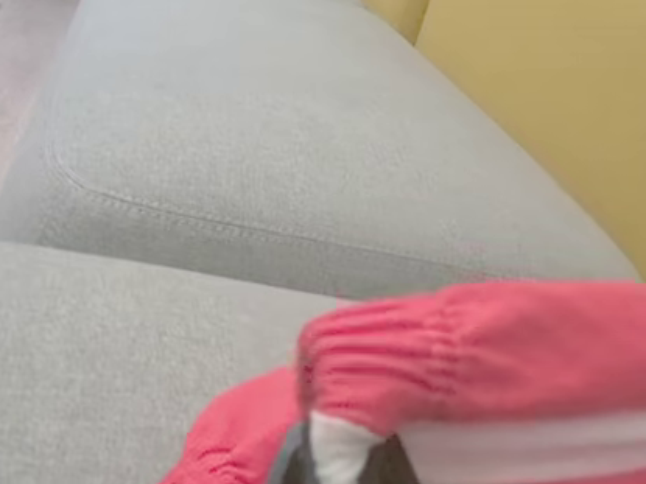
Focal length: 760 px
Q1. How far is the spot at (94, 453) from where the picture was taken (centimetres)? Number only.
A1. 23.7

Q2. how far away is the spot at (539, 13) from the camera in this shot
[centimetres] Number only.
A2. 112.2

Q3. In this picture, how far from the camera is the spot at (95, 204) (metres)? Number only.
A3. 0.532

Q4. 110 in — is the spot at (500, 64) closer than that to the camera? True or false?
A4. True.

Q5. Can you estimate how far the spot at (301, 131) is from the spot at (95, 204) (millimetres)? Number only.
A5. 206

